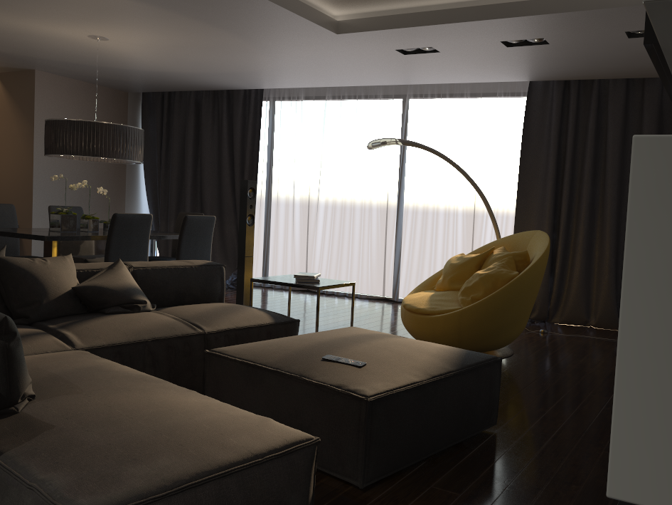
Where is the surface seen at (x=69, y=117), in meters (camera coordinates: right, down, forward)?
(-3.24, -1.66, 8.15)

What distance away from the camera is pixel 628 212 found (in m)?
0.22

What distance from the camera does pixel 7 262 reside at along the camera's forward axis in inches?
134

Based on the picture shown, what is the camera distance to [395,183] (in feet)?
24.7

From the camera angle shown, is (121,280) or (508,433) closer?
(508,433)

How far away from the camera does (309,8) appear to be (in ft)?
15.7

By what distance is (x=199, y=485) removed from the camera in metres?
1.66

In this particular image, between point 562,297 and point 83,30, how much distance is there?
5181 millimetres

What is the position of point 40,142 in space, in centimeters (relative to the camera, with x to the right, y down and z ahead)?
(-344, -130, 784)

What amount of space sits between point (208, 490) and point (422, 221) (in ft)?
19.5

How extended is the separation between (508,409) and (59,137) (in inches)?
171

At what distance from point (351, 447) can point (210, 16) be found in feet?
12.2

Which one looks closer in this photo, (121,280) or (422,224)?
(121,280)

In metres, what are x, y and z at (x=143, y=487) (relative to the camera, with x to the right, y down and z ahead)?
(-0.46, 0.57, 1.58)

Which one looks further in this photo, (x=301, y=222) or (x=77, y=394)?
(x=301, y=222)

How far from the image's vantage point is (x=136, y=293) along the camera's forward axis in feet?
12.3

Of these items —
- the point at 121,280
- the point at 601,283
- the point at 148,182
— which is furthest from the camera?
the point at 148,182

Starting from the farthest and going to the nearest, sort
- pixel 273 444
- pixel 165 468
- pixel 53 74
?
1. pixel 53 74
2. pixel 273 444
3. pixel 165 468

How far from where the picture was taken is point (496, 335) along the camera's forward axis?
442 cm

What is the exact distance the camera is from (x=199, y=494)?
1655 millimetres

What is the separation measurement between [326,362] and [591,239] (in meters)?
4.35

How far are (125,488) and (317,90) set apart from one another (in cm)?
690

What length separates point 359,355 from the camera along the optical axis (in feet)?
9.33
